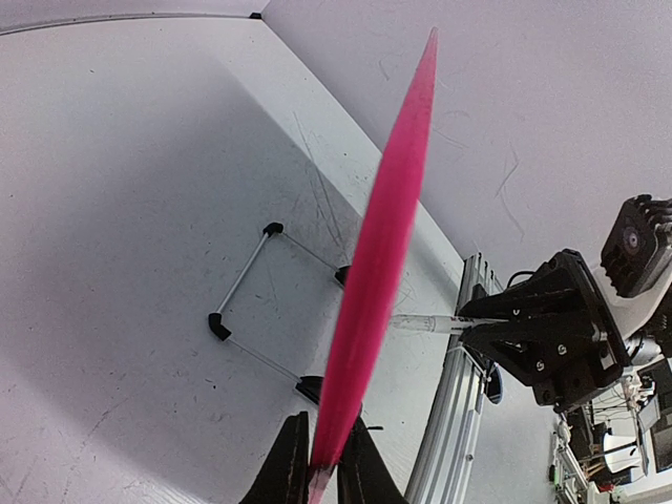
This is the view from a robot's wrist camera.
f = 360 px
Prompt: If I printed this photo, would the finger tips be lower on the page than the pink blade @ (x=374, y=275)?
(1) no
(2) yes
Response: (2)

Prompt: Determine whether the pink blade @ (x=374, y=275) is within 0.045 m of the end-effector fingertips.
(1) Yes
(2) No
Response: (2)

